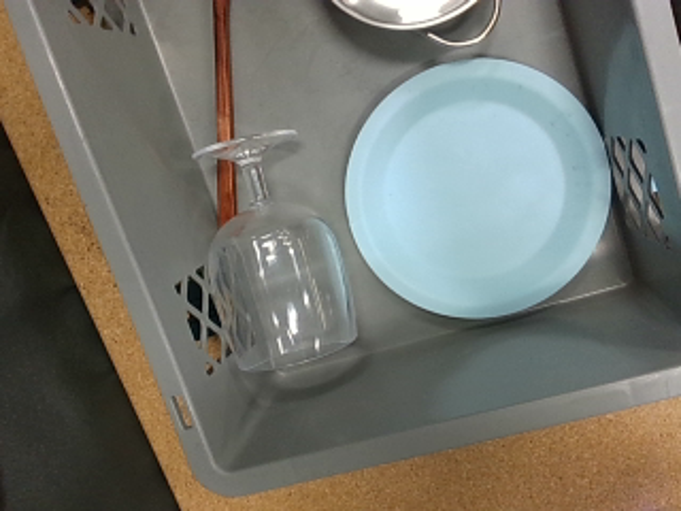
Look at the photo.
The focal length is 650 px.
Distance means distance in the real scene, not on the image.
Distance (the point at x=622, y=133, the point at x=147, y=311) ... 27.6 cm.
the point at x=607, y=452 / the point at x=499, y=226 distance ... 21.0 cm.
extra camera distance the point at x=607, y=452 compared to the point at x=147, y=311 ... 14.7 cm.
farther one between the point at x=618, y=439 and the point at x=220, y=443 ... The point at x=618, y=439.
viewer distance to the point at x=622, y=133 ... 35.8 cm.
